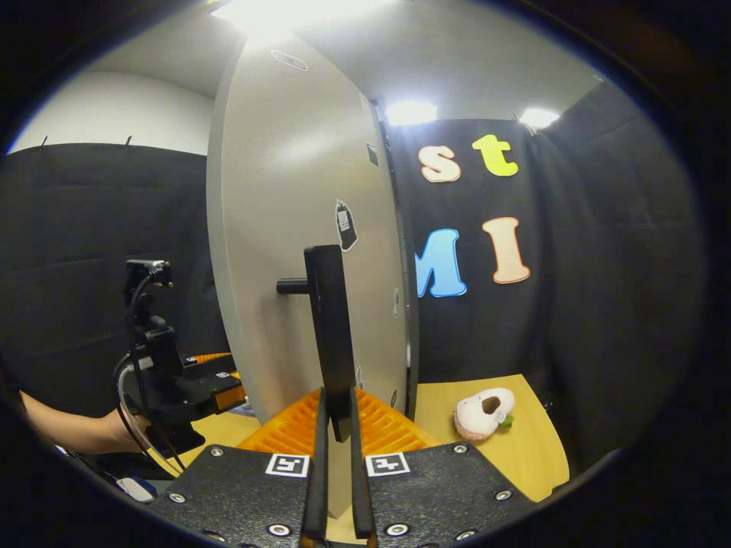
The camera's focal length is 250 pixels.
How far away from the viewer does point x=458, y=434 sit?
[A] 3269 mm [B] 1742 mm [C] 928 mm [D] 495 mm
D

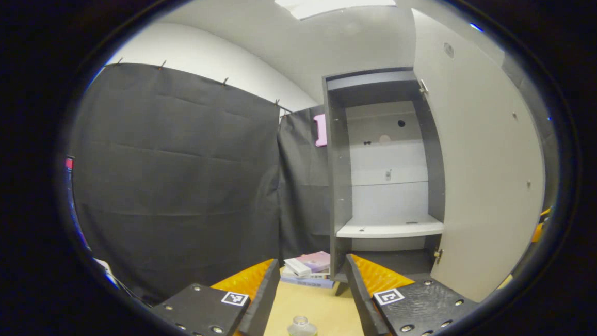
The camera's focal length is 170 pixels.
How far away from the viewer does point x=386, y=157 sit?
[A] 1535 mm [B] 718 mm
B

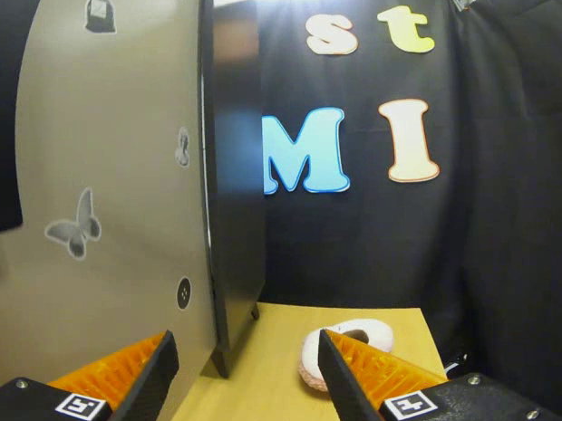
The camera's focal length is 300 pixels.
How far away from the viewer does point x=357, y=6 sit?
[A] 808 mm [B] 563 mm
A

